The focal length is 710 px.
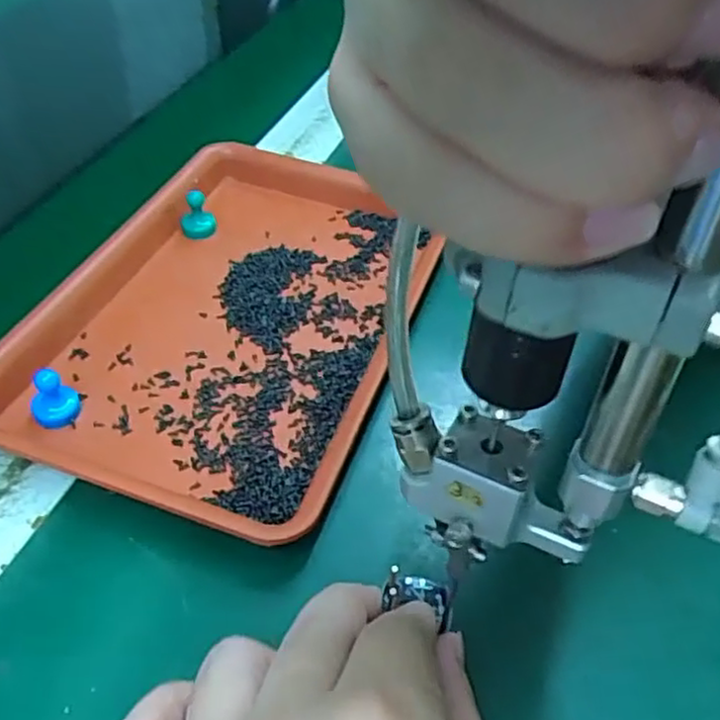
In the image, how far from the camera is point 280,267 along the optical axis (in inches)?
14.72

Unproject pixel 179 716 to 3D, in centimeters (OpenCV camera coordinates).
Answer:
(-5.0, 9.8, 19.4)

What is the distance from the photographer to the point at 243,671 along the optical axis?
19.1 centimetres

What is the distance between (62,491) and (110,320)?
0.093 meters

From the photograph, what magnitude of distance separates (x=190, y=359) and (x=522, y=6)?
261 mm

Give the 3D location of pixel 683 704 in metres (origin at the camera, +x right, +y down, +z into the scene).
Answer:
(0.105, 0.111, 0.228)

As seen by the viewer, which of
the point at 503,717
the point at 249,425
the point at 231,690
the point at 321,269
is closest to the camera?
the point at 231,690

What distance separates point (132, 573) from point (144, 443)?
56mm

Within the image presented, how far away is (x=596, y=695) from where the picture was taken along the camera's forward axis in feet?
0.754

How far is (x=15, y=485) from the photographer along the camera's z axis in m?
0.276

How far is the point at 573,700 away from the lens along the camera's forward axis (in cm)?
22.9

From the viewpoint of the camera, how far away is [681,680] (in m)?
0.232

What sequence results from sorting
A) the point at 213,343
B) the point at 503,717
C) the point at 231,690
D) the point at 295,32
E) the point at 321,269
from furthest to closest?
the point at 295,32
the point at 321,269
the point at 213,343
the point at 503,717
the point at 231,690

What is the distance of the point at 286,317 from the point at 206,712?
200 mm

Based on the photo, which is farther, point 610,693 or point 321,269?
point 321,269

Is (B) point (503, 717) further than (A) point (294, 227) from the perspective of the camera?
No

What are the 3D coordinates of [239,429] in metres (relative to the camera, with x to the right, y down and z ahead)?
(-0.051, 0.029, 0.299)

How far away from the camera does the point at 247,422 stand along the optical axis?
0.990ft

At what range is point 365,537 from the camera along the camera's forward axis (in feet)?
0.888

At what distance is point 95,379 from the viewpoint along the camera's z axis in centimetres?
31.4

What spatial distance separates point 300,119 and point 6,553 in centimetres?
34.9

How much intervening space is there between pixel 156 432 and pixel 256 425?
0.136 ft

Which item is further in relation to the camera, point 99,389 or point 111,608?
point 99,389
